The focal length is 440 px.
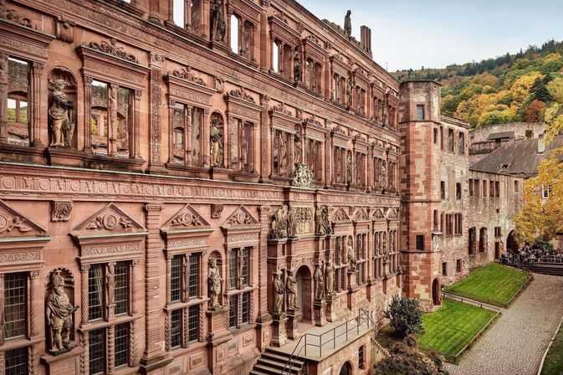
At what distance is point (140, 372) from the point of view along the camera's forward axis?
1490 centimetres

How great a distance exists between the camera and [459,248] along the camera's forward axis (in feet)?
154

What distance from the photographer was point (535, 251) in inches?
2228

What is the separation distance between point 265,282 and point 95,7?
1357cm

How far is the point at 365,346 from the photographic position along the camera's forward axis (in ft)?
77.0

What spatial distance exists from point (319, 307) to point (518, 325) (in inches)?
755

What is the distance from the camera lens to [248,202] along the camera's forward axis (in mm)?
20069

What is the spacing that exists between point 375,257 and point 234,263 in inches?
642

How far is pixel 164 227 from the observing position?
15795mm

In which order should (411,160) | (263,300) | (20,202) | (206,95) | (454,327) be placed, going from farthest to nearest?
(411,160) > (454,327) > (263,300) > (206,95) > (20,202)

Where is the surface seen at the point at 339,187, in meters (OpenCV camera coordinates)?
(3.75, -0.03, 28.67)

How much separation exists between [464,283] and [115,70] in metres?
41.6

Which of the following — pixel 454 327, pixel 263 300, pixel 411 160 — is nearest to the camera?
pixel 263 300

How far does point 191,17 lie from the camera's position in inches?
683

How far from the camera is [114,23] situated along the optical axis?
1429 cm

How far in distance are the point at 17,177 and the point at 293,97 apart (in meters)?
14.8

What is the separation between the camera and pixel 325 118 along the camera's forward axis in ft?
88.0

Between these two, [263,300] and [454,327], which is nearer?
[263,300]

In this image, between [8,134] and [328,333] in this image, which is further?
[328,333]

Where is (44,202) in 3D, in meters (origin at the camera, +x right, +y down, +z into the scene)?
(-6.65, 0.41, 12.37)

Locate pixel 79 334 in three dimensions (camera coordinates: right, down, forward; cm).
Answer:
(-603, 437, 1310)

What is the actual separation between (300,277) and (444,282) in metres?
24.5
